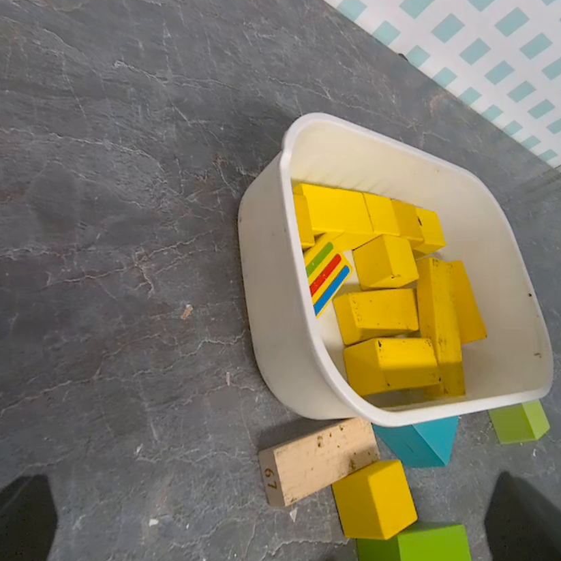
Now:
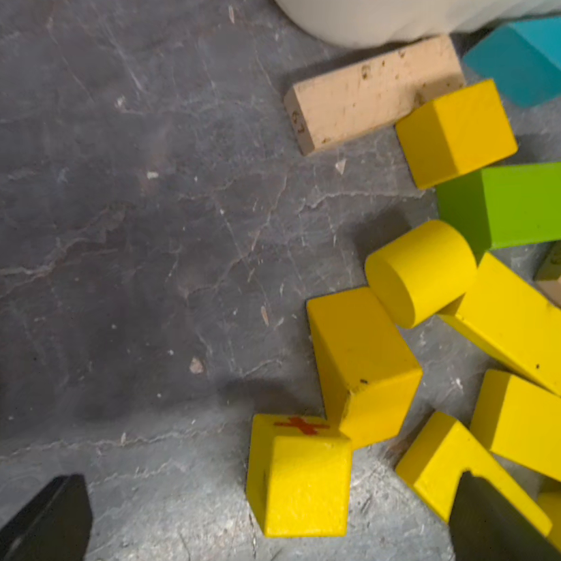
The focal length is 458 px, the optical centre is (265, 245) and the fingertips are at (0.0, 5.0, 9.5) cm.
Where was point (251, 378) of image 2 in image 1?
out of view
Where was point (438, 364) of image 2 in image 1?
out of view
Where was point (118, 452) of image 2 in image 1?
out of view
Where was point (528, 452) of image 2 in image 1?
out of view
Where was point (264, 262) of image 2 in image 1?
out of view
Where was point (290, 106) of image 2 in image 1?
[265, 462]
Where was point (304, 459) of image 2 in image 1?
out of view
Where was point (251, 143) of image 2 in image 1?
[232, 491]
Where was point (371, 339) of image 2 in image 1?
out of view
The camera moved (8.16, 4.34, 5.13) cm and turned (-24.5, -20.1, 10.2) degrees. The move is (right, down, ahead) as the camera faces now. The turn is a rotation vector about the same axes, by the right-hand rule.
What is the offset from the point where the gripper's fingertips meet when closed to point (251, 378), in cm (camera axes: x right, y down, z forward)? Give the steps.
Same point in image 1: out of view, so can't triangulate
Depth by eye ≈ 17.2 cm
Right of the camera ≈ -0.5 cm
Down from the camera ≈ 4.7 cm
Offset = (right, down, depth) - fingertips = (-0.5, 4.7, 17.2) - (0.0, 5.0, 9.5) = (-0.5, -0.3, 7.7) cm
Is that point where the fingertips would close? no
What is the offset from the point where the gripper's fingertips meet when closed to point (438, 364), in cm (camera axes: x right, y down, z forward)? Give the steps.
Same point in image 1: out of view, so can't triangulate
Depth by eye ≈ 19.2 cm
Right of the camera ≈ 7.3 cm
Down from the camera ≈ 4.7 cm
Offset = (right, down, depth) - fingertips = (7.3, 4.7, 19.2) - (0.0, 5.0, 9.5) = (7.3, -0.3, 9.7) cm
Is that point where the fingertips would close? no
